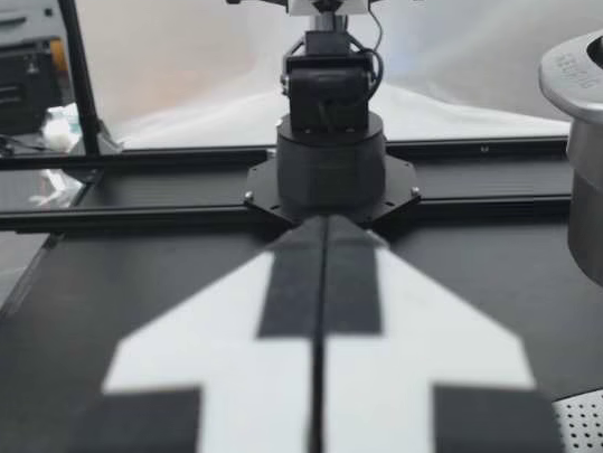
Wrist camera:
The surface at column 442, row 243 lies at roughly 76.7 cm from the camera.
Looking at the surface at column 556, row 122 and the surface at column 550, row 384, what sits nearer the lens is the surface at column 550, row 384.
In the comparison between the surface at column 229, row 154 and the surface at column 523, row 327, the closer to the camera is the surface at column 523, row 327.
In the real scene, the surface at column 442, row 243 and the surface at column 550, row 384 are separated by 23.9 cm, point to point.
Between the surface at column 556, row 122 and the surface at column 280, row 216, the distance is 48.5 cm.
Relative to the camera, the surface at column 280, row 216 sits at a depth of 78.5 cm.
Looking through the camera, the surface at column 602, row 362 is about 57.9 cm away.
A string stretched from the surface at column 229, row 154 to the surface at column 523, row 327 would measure 49.7 cm.
